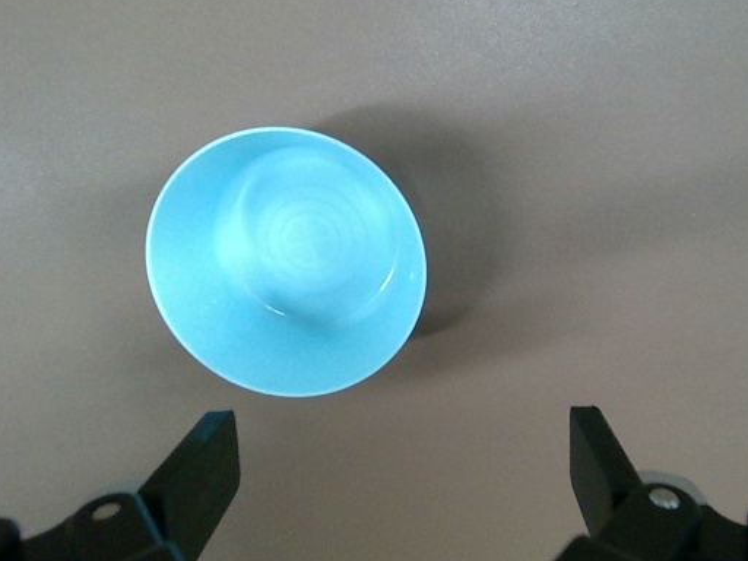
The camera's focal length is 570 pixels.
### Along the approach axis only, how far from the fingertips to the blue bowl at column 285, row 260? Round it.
5 inches

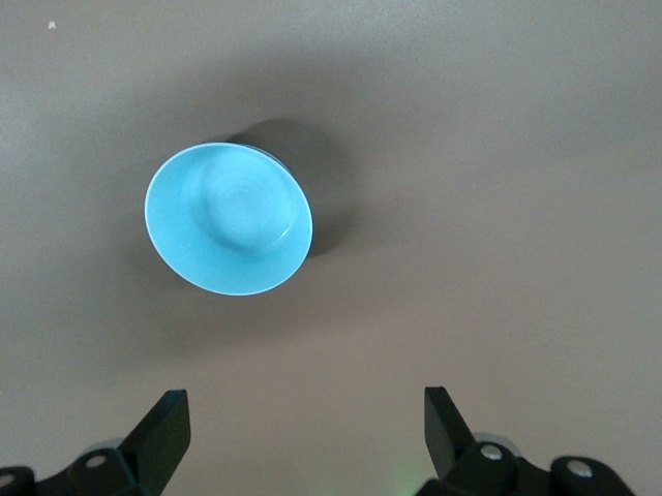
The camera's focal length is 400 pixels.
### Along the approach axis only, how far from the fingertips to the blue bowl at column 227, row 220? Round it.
7 inches

